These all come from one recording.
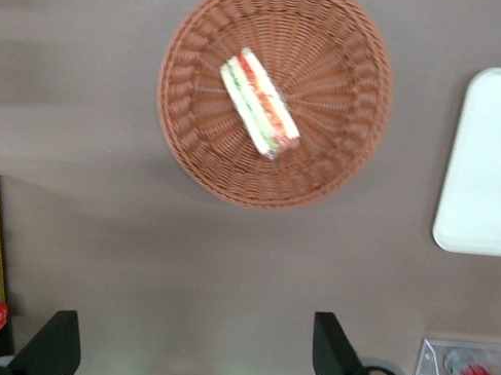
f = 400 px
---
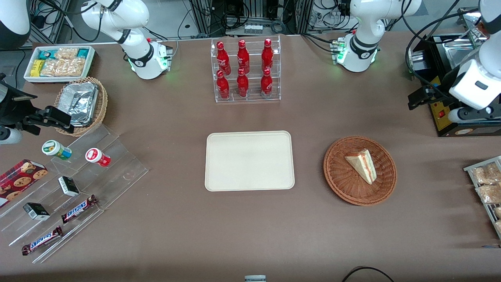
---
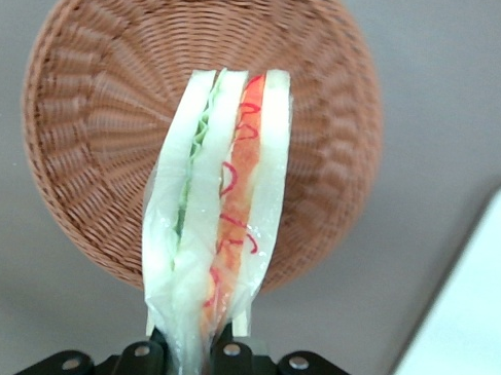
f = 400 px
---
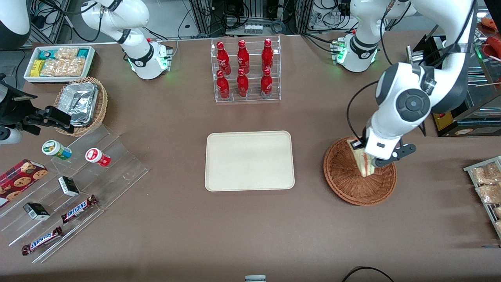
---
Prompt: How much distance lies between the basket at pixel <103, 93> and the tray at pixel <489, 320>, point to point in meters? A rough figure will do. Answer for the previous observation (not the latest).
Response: 0.42

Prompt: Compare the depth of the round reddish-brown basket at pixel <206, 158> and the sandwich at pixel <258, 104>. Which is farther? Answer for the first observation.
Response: round reddish-brown basket

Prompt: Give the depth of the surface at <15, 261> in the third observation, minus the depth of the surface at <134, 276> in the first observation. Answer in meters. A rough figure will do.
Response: -0.22

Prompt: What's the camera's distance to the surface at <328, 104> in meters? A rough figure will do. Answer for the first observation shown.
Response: 0.55

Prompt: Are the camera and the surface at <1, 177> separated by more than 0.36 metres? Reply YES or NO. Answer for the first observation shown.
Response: YES

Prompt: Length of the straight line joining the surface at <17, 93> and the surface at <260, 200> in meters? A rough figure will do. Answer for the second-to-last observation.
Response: 0.34

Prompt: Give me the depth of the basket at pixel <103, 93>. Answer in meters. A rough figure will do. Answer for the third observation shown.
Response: 0.36

